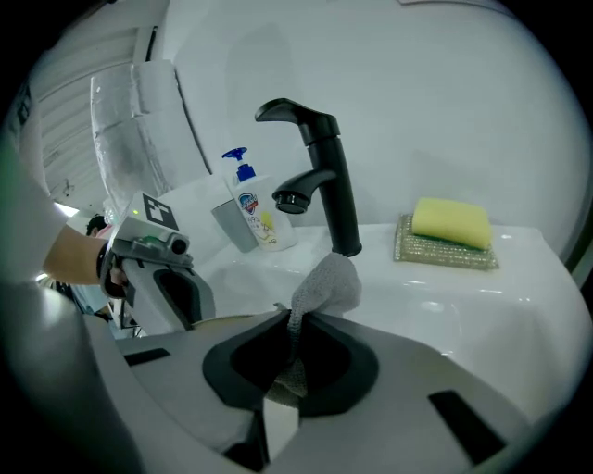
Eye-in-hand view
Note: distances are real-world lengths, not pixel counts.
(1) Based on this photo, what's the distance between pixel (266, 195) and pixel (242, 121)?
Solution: Best guess: 0.252m.
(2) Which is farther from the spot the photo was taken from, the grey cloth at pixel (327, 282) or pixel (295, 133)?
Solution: The farther one is pixel (295, 133).
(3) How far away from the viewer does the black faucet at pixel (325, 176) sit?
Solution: I'd say 0.125m.
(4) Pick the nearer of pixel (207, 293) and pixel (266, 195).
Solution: Pixel (207, 293) is nearer the lens.
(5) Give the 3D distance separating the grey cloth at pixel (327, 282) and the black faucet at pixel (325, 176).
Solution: About 0.096m apart.
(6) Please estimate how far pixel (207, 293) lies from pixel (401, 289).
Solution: I'd say 0.213m.
